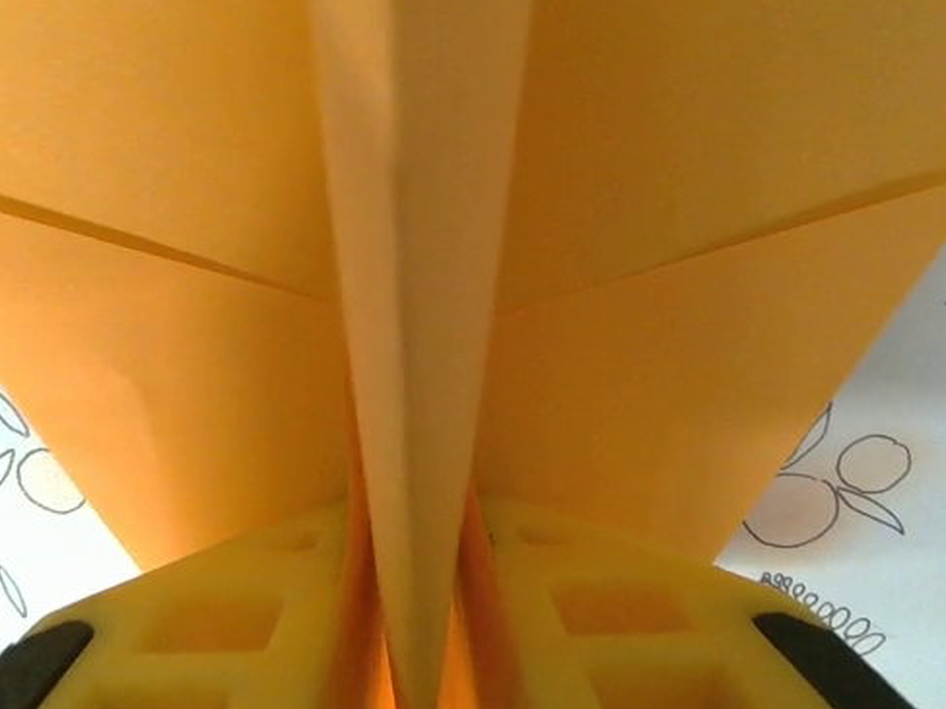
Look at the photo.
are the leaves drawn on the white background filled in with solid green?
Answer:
no, they're just dark outlines with no green fill.
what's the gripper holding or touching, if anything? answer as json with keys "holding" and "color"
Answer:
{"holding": "folded paper, looks like a paper plane", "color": "orange"}
The bright orange pointed paper plane at <133, 70>: offset from the fingertips, in the hand frame?
Answer:
Left 28 millimeters, up 56 millimeters, forward 5 millimeters
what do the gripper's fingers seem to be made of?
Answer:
yellow plastic, by the look of it
